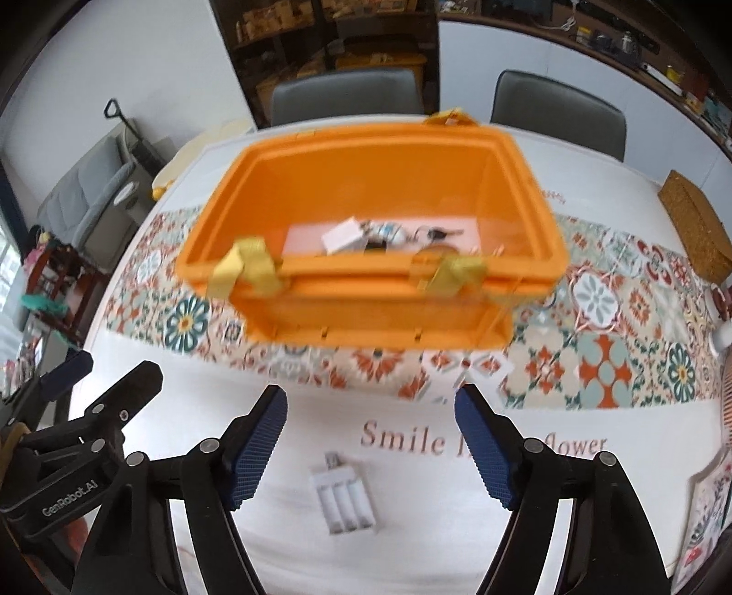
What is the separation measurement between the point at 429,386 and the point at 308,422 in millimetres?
126

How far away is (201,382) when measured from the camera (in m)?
0.30

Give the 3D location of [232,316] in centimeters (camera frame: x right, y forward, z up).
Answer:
(-17.8, 33.5, -0.1)

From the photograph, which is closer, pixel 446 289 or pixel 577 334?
pixel 446 289

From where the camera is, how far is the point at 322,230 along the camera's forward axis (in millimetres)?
362

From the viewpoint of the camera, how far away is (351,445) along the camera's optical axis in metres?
0.25

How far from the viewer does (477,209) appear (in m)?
0.32

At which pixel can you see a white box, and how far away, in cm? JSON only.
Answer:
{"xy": [341, 237], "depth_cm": 31.8}

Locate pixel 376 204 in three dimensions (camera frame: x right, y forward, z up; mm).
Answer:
(8, 331, 137)

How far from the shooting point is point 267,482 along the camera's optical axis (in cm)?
24.0

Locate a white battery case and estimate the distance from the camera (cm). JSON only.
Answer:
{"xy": [343, 501], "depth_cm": 22.2}

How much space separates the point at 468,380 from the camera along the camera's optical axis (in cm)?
26.7

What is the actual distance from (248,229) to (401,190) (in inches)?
7.05

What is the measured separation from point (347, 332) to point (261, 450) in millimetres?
205

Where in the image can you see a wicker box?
(696, 229)

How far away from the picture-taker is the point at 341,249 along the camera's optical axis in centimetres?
31.6

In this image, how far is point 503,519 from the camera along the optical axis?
198mm

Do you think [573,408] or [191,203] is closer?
[573,408]

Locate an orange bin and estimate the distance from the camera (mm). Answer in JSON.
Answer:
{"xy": [366, 311], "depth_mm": 248}

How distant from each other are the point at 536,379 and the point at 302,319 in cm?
25.0

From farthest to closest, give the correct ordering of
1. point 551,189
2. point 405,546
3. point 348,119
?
point 348,119
point 551,189
point 405,546
